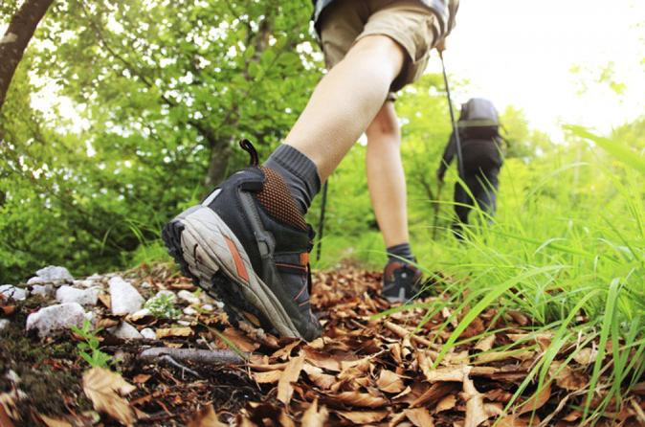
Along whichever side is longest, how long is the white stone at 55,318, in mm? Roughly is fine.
78
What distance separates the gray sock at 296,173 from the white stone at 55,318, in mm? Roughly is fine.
386
